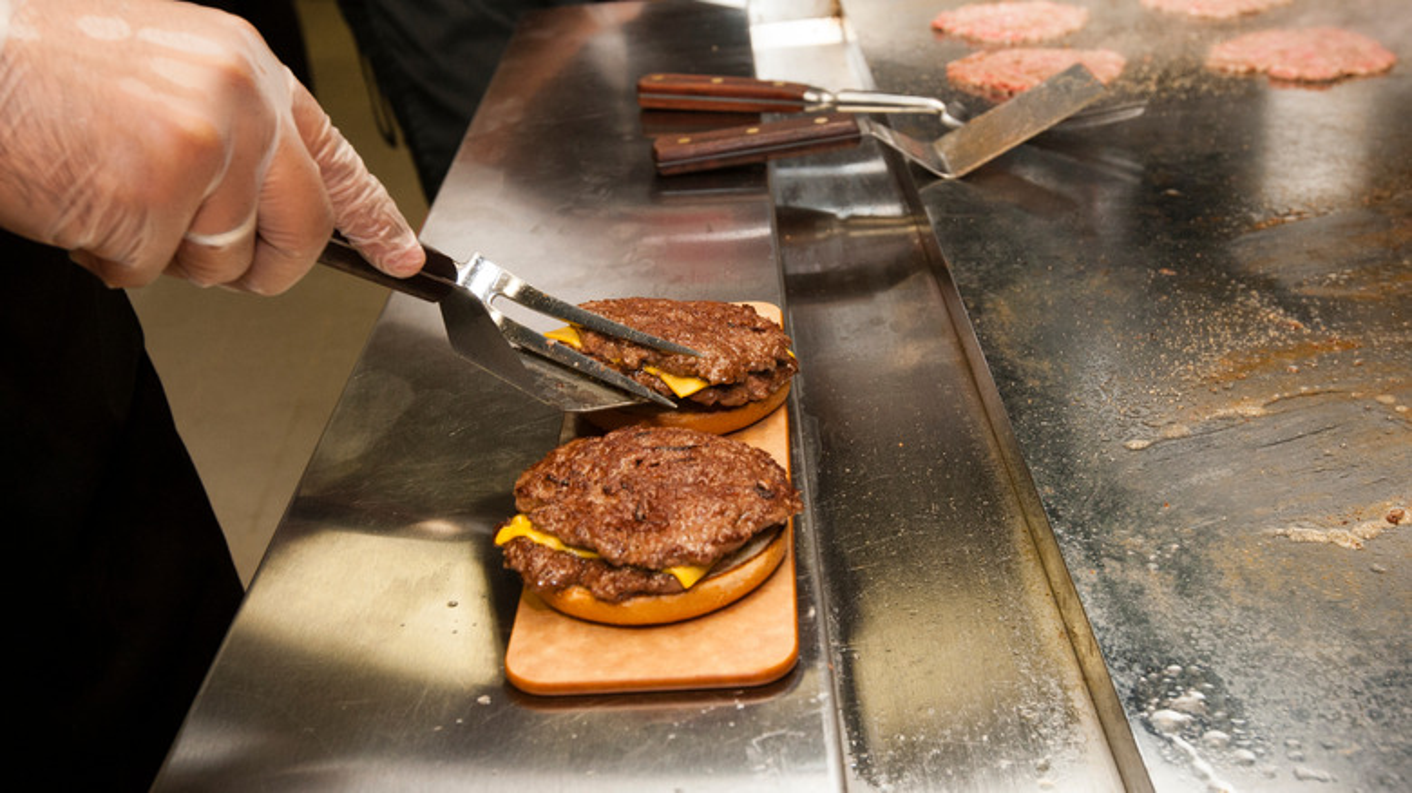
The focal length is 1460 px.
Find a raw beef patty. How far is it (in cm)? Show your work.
Position in the image: (1302, 55)
Edges: (1208, 55), (1396, 57)
Span in pixels = sqrt((1396 - 1208)**2 + (57 - 55)**2) = 188 px
Real span ~ 13.0 cm
Depth = focal length * real span / span in pixels = 1460 * 13.0 / 188 = 101.0 cm
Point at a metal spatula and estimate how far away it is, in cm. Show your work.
Position in the image: (822, 98)
Edges: (638, 87), (1141, 113)
Span in pixels = sqrt((1141 - 638)**2 + (113 - 87)**2) = 504 px
Real span ~ 34.0 cm
Depth = focal length * real span / span in pixels = 1460 * 34.0 / 504 = 98.5 cm
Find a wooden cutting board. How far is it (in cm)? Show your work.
Position in the image: (676, 645)
Edges: (531, 692), (791, 558)
Span in pixels = sqrt((791 - 531)**2 + (692 - 558)**2) = 292 px
Real span ~ 10.9 cm
Depth = focal length * real span / span in pixels = 1460 * 10.9 / 292 = 54.5 cm
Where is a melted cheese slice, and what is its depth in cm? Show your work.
Position in the image: (558, 544)
Edges: (500, 527), (701, 578)
Span in pixels = sqrt((701 - 500)**2 + (578 - 527)**2) = 207 px
Real span ~ 8.2 cm
Depth = focal length * real span / span in pixels = 1460 * 8.2 / 207 = 57.8 cm
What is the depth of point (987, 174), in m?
0.908
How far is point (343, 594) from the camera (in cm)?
58.9
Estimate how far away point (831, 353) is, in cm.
77.5
